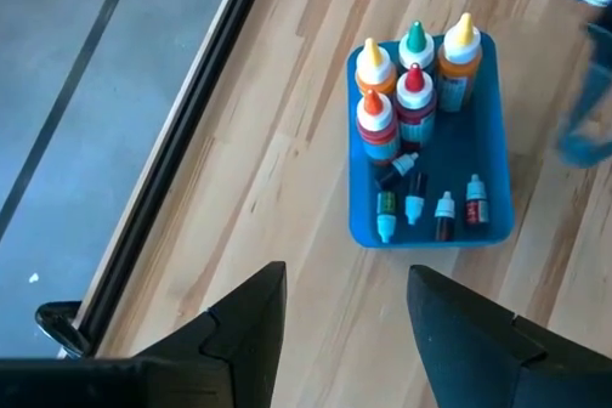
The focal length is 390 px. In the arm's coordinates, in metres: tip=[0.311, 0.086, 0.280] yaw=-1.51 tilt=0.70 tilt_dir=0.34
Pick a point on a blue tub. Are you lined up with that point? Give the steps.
Blue tub: at (465, 151)
Where the gripper would land if it went straight down: (399, 327)
Gap right in the picture ≈ 0.075 m
Gap up in the picture ≈ 0.162 m
Picture right, in the arm's axes = (cos(yaw), sin(yaw)) = (cos(-1.51), sin(-1.51)) = (0.061, -0.998)
Picture up, in the arm's axes = (-sin(yaw), cos(yaw)) = (0.998, 0.061)
Move = gap right * picture right + gap up * picture up = 0.075 * (0.061, -0.998) + 0.162 * (0.998, 0.061) = (0.166, -0.065) m
Goal = tip + move = (0.311, 0.086) + (0.166, -0.065) = (0.477, 0.021) m
Length of the move = sqrt(0.166^2 + (-0.065)^2) = 0.178 m
Lined up (within 0.02 m)? 0.178 >= 0.02, so no
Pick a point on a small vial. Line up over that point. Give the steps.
Small vial: at (386, 199)
Where the gripper would land if it went straight down: (399, 327)
Gap right in the picture ≈ -0.002 m
Gap up in the picture ≈ 0.115 m
Picture right, in the arm's axes = (cos(yaw), sin(yaw)) = (cos(-1.51), sin(-1.51)) = (0.061, -0.998)
Picture up, in the arm's axes = (-sin(yaw), cos(yaw)) = (0.998, 0.061)
Move = gap right * picture right + gap up * picture up = -0.002 * (0.061, -0.998) + 0.115 * (0.998, 0.061) = (0.115, 0.009) m
Goal = tip + move = (0.311, 0.086) + (0.115, 0.009) = (0.426, 0.095) m
Length of the move = sqrt(0.115^2 + 0.009^2) = 0.115 m
Already lined up (within 0.02 m)? 0.115 >= 0.02, so no
